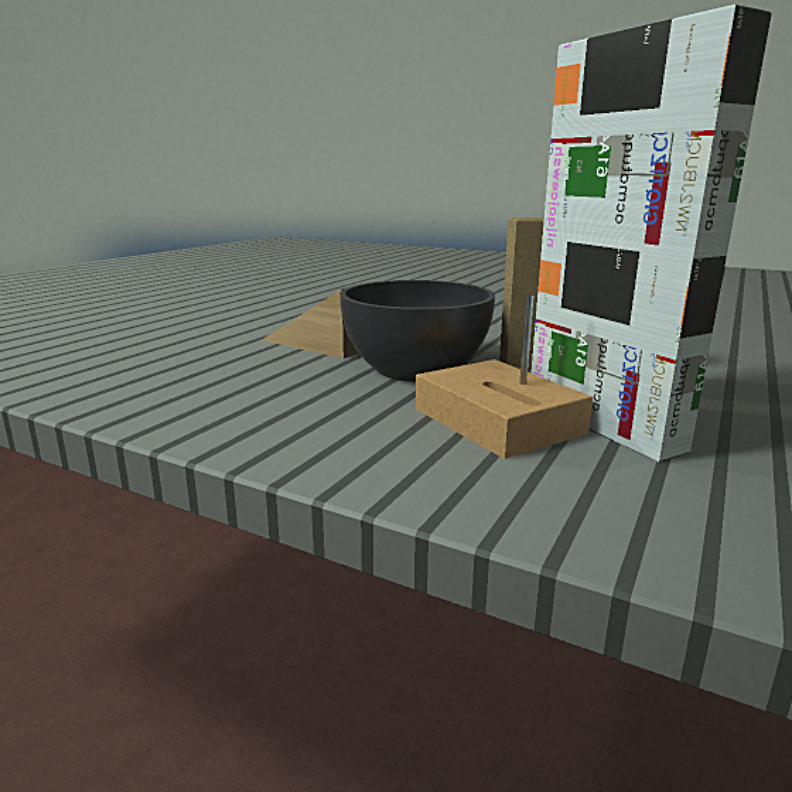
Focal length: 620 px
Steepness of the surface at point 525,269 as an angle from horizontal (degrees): 90
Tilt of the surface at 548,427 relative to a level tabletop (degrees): 90
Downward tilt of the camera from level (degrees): 20
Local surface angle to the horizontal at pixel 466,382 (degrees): 0
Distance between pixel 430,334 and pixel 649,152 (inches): 6.4
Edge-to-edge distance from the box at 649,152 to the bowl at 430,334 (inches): 1.7
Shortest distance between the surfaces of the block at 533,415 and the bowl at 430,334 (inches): 0.7
